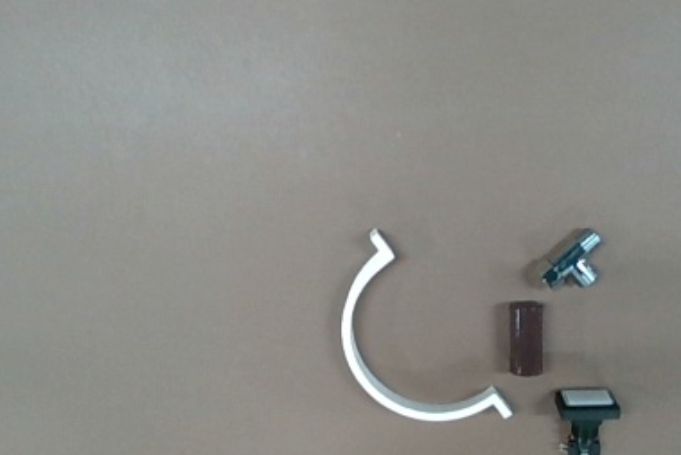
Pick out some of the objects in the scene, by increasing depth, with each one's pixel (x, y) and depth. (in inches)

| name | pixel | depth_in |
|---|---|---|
| dark brown cylinder | [525, 319] | 23.2 |
| white curved plastic part | [489, 398] | 23.9 |

